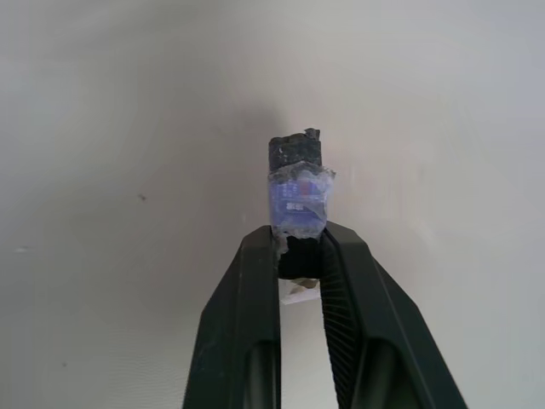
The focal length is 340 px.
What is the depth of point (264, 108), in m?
0.13
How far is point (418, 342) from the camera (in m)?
0.06
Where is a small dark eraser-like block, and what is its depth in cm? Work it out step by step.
Position in the image: (290, 149)
Edges: (269, 153), (320, 146)
Apparent size = sqrt((320 - 269)^2 + (153 - 146)^2) = 51 px
Real size ≈ 1.4 cm
Distance from the camera = focal length * real size / apparent size = 340 * 1.4 / 51 = 9.3 cm
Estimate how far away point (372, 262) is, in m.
0.07
